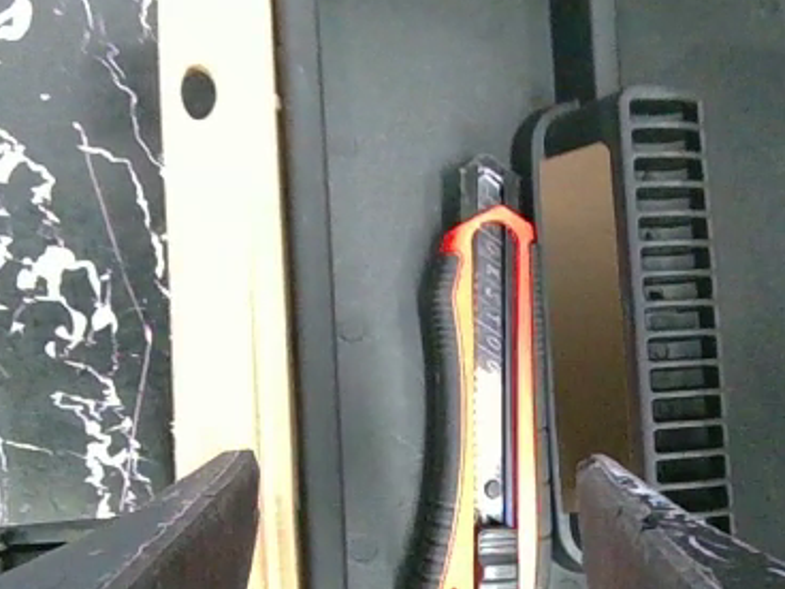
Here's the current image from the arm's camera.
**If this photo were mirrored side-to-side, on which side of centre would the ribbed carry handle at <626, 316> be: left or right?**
left

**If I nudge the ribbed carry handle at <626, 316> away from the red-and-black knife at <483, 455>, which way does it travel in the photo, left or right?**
right

